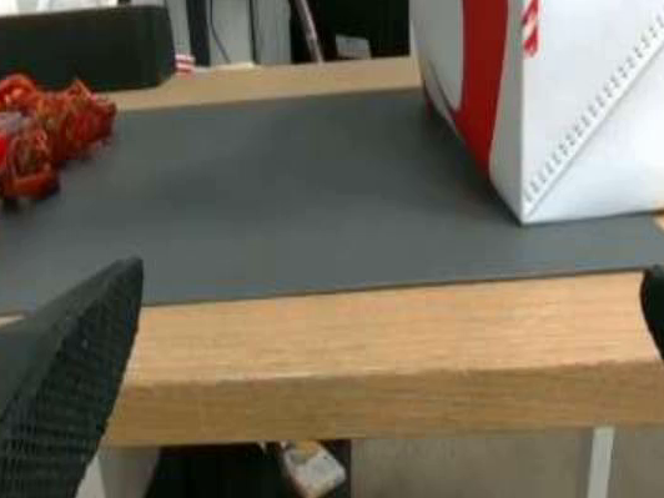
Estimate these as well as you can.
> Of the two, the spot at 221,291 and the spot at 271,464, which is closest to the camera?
the spot at 221,291
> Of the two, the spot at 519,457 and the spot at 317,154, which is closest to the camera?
the spot at 317,154
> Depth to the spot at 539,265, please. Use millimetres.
268mm
